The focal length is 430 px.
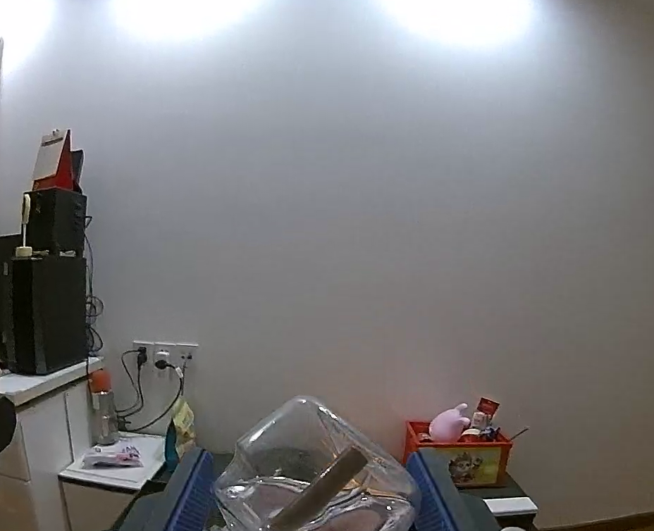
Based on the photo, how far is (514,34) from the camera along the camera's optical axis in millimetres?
1494

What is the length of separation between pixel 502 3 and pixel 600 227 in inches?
39.55

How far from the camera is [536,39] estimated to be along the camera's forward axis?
1.496 m

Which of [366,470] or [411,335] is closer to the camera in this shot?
[366,470]

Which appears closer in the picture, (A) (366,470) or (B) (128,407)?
(A) (366,470)

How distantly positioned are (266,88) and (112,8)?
85.8cm

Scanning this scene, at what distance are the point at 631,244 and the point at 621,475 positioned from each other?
991mm

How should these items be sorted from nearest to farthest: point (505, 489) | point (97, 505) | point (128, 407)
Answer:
point (97, 505) < point (505, 489) < point (128, 407)

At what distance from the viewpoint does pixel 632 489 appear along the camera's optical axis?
4.633ft

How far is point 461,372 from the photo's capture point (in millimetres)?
1427

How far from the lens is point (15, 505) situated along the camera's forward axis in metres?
0.861

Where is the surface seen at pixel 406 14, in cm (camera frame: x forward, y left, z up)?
(148.6, -31.2, 100.0)

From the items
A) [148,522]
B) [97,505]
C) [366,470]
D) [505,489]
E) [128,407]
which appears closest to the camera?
[148,522]

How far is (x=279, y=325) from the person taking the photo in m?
1.421

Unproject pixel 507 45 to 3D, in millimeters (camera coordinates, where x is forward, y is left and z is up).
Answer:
(1491, -719, 920)

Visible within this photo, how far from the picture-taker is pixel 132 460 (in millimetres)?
1123

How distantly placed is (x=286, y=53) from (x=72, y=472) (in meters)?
1.586

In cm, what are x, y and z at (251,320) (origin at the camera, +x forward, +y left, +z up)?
(142.2, 25.1, -18.1)

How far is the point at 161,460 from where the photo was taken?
120.0 centimetres

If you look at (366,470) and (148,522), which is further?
(366,470)

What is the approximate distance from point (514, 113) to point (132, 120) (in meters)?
1.404

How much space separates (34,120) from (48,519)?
1527 millimetres

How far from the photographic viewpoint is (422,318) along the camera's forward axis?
1432 millimetres
